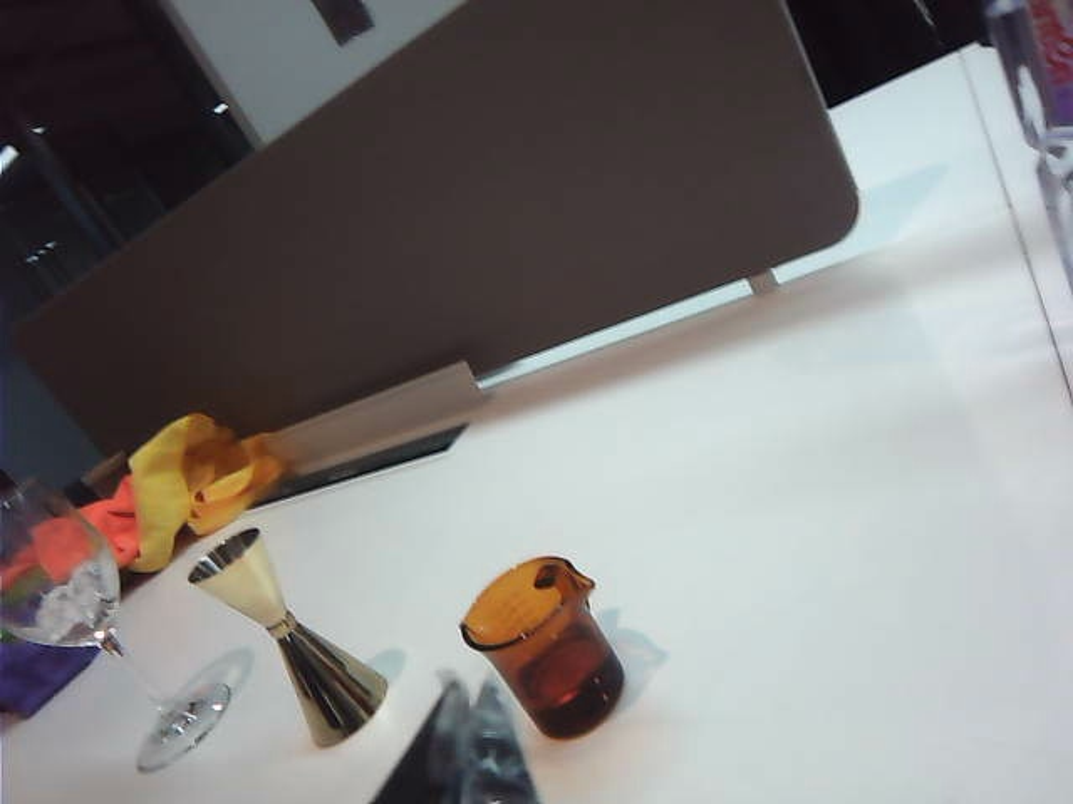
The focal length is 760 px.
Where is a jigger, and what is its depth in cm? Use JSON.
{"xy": [341, 690], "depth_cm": 43.9}
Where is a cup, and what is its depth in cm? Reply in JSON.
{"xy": [579, 690], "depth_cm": 34.2}
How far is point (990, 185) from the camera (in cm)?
65.7
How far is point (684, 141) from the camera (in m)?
0.644
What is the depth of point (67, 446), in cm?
342.6
